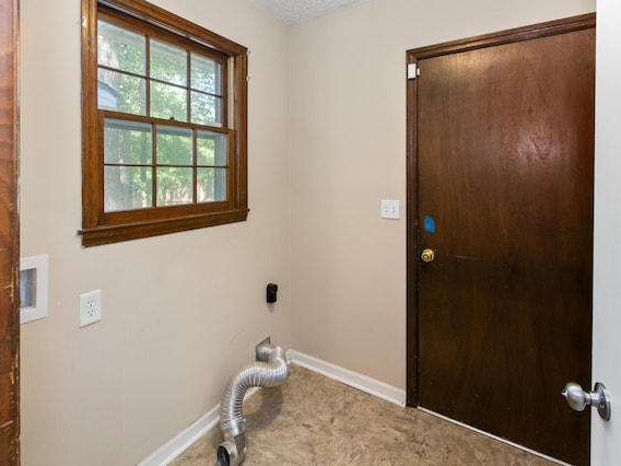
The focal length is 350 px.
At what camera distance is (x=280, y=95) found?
2.44 metres

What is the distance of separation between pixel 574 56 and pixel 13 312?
2.20m

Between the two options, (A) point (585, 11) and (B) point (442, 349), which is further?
(B) point (442, 349)

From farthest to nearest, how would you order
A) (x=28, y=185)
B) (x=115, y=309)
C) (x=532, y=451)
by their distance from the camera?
(x=532, y=451), (x=115, y=309), (x=28, y=185)

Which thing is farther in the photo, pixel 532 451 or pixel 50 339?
pixel 532 451

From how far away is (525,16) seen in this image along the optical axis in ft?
5.59

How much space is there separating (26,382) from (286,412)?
1.32 metres

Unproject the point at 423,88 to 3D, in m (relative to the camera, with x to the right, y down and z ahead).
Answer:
(0.64, -0.81, 1.99)

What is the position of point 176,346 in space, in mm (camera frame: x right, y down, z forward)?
(-684, 578, 1801)

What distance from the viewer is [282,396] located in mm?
2251

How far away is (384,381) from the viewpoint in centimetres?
227

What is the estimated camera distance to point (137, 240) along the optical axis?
160 cm

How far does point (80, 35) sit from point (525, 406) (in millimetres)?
2620

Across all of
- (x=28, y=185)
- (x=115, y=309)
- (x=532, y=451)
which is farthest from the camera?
(x=532, y=451)

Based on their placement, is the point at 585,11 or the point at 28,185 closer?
the point at 28,185

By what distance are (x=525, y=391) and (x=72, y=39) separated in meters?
2.57

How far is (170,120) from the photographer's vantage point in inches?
68.2

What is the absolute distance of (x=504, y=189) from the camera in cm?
180

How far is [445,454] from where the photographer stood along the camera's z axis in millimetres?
1794

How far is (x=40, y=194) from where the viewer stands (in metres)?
1.26

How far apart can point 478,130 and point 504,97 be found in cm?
19

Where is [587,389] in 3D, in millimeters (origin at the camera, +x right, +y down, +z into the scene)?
(1352, 766, 1735)

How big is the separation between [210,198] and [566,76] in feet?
6.16
